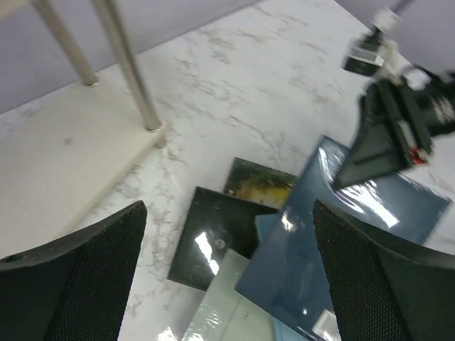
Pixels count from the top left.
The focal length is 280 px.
- The black book @ x=213, y=238 — how far ahead of the fingertips along the approach axis?
1. 6.7 cm 2. 11.7 cm 3. 3.8 cm 4. 2.2 cm
- 2
- L/R offset to the black book @ x=213, y=238 from the tips?
1. 2.6 cm left 2. 2.6 cm right
- 1
- Give the lateral move that would center the gripper on the navy book @ x=298, y=245.
1. 8.0 cm left 2. 8.0 cm right
- 2
- How far must I push the gripper forward so the fingertips line up with the navy book @ x=298, y=245?
1. 5.8 cm 2. 11.4 cm
- 1
